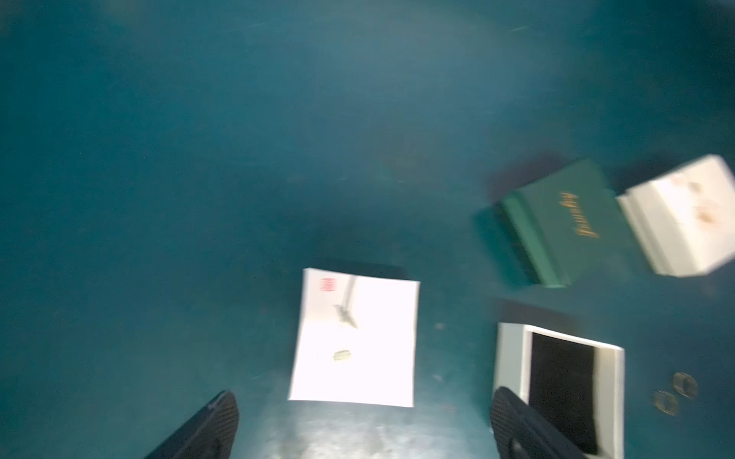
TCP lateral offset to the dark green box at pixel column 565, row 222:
169 mm to the right.
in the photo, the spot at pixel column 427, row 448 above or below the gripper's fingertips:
Below.
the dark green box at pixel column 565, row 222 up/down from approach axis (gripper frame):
4 mm up.
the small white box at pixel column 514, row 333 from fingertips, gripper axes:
126 mm to the right, 73 mm down, 98 mm forward.
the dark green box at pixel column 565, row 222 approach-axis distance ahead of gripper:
138 mm.
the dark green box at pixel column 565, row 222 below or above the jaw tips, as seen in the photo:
Above.
